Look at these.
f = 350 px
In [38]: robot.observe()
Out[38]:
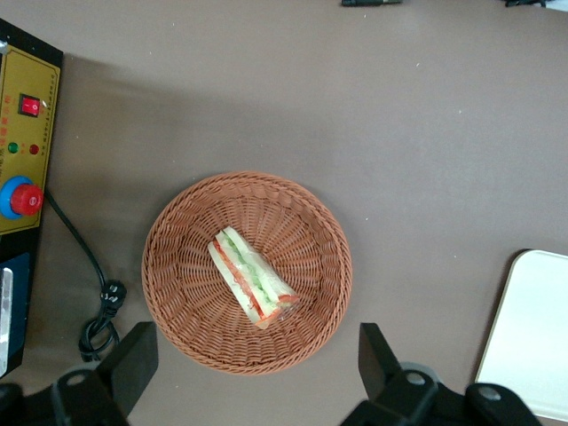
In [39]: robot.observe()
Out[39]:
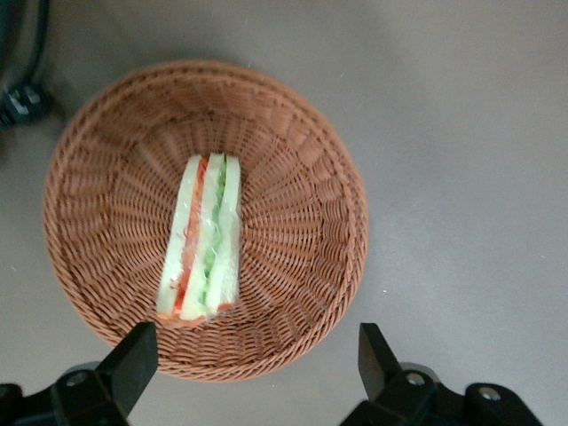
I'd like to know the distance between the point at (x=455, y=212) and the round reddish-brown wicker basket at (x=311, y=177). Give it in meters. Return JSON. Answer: {"result_m": 0.153}
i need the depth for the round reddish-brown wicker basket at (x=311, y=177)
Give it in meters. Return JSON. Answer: {"result_m": 0.333}
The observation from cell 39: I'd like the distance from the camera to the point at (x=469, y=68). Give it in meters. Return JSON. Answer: {"result_m": 0.321}
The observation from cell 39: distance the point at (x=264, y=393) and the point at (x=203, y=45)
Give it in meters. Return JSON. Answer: {"result_m": 0.379}
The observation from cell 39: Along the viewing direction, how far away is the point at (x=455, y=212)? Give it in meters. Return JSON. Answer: {"result_m": 0.348}
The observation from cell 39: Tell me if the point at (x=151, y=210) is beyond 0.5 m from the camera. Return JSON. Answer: {"result": false}
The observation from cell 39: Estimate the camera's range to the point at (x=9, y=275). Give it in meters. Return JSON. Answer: {"result_m": 0.381}
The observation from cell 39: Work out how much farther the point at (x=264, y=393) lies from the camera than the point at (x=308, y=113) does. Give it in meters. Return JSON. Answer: {"result_m": 0.116}
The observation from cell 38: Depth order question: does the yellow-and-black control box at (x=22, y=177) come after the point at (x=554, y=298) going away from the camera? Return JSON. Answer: {"result": false}
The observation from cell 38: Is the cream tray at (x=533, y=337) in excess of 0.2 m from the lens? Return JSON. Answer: {"result": true}
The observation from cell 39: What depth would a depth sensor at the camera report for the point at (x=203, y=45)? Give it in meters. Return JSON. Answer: {"result_m": 0.326}
